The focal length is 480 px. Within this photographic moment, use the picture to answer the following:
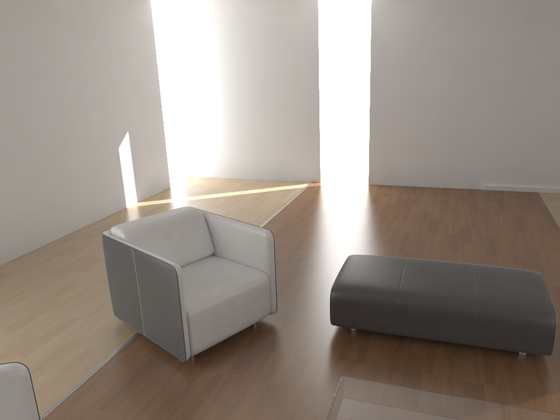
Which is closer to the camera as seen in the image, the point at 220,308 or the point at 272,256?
the point at 220,308

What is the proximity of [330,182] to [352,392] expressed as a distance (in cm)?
509

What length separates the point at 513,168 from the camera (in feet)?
20.3

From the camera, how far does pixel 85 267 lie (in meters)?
4.36

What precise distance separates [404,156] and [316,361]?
171 inches

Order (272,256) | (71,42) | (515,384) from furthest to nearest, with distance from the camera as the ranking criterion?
(71,42) > (272,256) > (515,384)

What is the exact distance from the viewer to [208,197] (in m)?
6.52

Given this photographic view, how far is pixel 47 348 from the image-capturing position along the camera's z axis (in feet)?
10.2

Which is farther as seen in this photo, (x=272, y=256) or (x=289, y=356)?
(x=272, y=256)

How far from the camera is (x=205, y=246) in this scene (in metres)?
3.48

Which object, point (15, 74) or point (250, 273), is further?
point (15, 74)

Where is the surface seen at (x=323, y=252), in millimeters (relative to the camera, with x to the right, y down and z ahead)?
(402, 397, 4485)

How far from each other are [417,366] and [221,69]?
217 inches

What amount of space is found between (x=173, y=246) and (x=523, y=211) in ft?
13.3

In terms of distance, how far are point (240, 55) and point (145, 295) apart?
16.0 ft

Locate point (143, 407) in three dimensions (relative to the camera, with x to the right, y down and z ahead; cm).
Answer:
(-72, 103, 253)

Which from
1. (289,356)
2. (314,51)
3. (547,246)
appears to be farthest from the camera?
(314,51)

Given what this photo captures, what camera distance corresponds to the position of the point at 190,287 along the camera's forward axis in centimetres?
302

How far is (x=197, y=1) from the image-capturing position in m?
6.94

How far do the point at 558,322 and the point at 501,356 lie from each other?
0.63 metres

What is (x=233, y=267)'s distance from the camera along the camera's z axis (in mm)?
3288

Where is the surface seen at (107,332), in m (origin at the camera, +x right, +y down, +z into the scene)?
(-1.16, 0.82, 3.27)

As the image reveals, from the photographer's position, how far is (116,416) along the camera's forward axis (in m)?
2.47
